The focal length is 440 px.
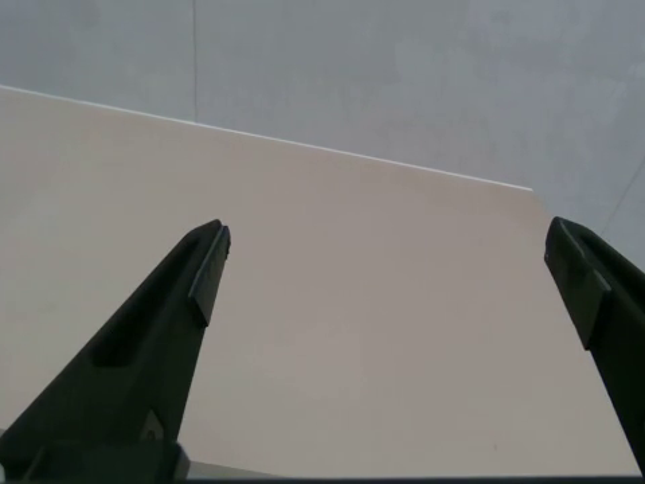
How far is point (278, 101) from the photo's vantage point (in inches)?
29.66

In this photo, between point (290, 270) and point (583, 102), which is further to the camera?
point (583, 102)

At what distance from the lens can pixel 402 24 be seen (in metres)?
0.664

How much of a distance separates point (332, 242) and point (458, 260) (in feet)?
0.479

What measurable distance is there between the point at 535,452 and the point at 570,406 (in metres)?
0.062

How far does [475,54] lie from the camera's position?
26.48 inches

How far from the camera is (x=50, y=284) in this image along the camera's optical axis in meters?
0.385

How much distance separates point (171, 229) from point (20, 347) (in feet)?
0.547

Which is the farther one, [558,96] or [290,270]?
[558,96]

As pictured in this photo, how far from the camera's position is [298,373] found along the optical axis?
1.164 feet

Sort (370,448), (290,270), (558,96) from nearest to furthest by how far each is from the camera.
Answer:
(370,448) < (290,270) < (558,96)

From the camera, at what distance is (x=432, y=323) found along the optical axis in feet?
1.358

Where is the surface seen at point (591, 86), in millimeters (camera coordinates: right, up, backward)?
(433, 250, -671)

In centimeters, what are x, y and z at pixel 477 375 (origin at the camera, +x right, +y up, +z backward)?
(13.6, -11.7, -37.6)

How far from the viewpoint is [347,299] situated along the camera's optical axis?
1.387 feet

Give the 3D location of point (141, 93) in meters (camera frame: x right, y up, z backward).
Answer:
(-0.303, 0.251, -0.766)

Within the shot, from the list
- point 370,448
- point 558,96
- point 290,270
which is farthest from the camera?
point 558,96

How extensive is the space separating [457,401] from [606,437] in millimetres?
134

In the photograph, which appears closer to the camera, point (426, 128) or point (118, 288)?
point (118, 288)

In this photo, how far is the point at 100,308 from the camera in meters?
0.375

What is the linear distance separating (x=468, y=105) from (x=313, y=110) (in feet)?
0.857

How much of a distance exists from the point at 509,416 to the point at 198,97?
0.678m

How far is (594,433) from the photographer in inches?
13.88
